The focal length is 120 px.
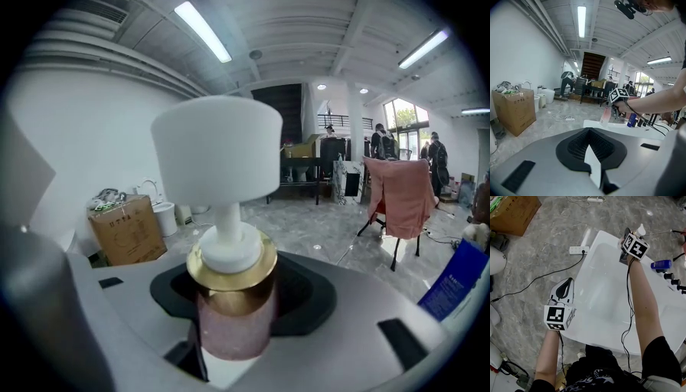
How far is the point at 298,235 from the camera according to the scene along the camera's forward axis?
46.53 inches

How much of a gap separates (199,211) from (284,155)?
82.91 inches

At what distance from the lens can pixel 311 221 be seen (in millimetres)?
1449

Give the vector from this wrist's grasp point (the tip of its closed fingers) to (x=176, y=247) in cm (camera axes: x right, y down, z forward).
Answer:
(-75.7, 55.1, 101.9)

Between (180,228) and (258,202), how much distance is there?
1.51 meters

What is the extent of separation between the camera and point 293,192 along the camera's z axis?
8.003 feet

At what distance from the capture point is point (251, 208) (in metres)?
2.06

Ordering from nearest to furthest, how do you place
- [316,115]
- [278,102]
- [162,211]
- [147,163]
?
1. [162,211]
2. [147,163]
3. [316,115]
4. [278,102]

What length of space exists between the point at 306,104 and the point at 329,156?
161.2cm

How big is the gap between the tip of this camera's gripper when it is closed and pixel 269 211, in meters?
1.83

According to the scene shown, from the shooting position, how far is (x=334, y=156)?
206.1 cm

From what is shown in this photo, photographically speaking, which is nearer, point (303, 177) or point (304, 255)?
point (304, 255)

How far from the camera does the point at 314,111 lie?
2013 millimetres

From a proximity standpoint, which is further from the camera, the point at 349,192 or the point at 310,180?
the point at 310,180

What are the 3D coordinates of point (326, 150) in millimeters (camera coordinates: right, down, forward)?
(1822, -981, 2167)

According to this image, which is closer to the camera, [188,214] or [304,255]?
[304,255]

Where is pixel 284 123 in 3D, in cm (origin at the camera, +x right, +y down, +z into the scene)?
(127.8, -224.3, 321.1)

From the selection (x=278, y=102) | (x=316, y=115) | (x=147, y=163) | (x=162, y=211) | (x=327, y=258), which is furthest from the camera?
(x=278, y=102)

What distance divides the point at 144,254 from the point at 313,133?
3604 millimetres

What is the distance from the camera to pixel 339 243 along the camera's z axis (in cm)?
93.9

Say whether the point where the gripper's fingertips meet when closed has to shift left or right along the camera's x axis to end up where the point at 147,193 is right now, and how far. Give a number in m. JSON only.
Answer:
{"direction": "left", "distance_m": 1.377}

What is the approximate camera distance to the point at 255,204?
7.318 ft

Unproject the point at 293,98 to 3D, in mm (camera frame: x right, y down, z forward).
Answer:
(1308, -2558, 2436)

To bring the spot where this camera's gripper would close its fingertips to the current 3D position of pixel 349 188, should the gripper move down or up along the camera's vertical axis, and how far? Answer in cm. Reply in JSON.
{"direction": "up", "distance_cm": 15.3}

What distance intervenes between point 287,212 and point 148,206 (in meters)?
1.83

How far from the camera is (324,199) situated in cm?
213.0

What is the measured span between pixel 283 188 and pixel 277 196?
212 millimetres
